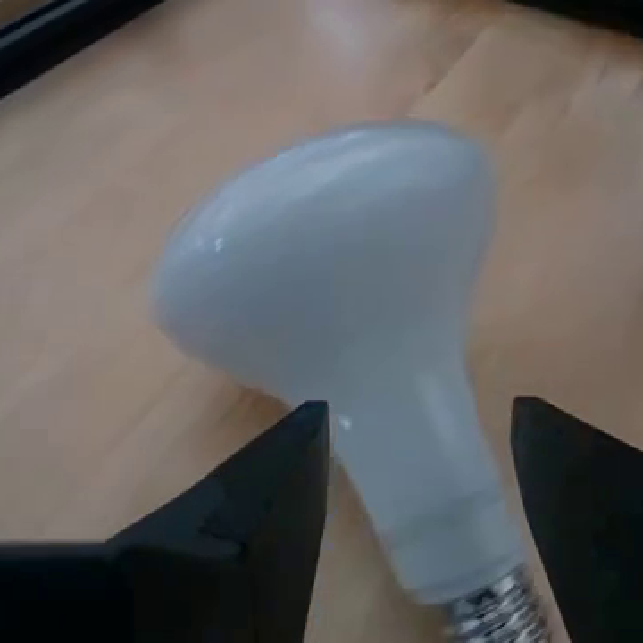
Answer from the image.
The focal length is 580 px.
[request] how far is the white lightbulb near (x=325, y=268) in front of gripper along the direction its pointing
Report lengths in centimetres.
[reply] Approximately 2.7 cm
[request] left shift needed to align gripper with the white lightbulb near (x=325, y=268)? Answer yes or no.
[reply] Yes
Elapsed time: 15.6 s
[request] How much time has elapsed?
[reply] The elapsed time is 15.6 seconds.
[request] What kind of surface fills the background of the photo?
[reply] A light brown, wood-like surface
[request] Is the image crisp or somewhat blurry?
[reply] The image is somewhat blurry, with soft detail.
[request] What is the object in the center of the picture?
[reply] It is a white reflector-style lightbulb with a metal screw base.
